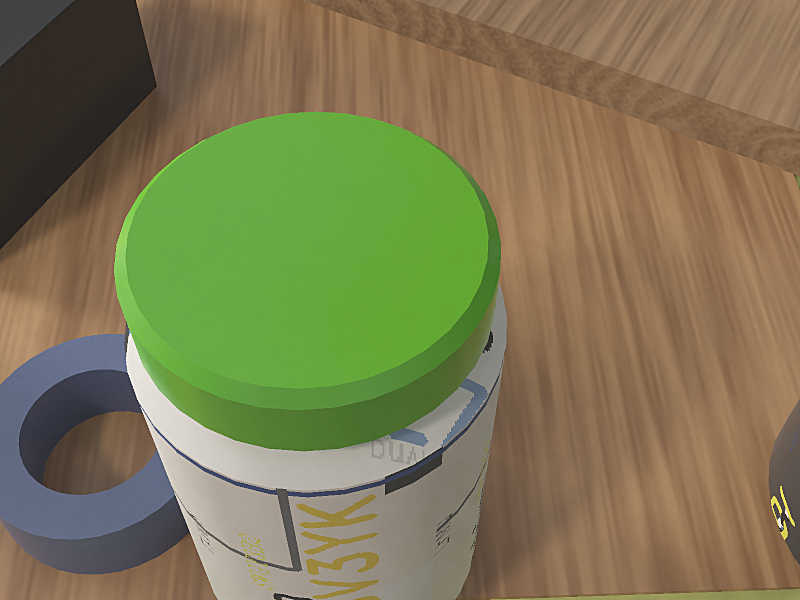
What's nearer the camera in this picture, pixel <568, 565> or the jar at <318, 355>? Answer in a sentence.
Between pixel <568, 565> and the jar at <318, 355>, the one that comes first in depth is the jar at <318, 355>.

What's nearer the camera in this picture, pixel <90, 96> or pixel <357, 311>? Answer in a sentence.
Between pixel <90, 96> and pixel <357, 311>, the one that comes first in depth is pixel <357, 311>.

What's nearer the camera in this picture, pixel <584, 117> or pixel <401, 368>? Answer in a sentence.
Between pixel <584, 117> and pixel <401, 368>, the one that comes first in depth is pixel <401, 368>.

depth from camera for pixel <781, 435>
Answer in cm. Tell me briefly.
The distance from the camera to pixel <781, 435> is 22.9 cm.

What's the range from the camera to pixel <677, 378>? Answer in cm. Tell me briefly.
The depth at pixel <677, 378> is 25.4 cm.

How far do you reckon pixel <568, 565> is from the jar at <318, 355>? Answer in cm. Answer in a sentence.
As the crow flies, pixel <568, 565> to the jar at <318, 355> is 11.7 cm.

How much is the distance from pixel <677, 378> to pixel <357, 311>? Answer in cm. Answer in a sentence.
The direct distance between pixel <677, 378> and pixel <357, 311> works out to 14.2 cm.

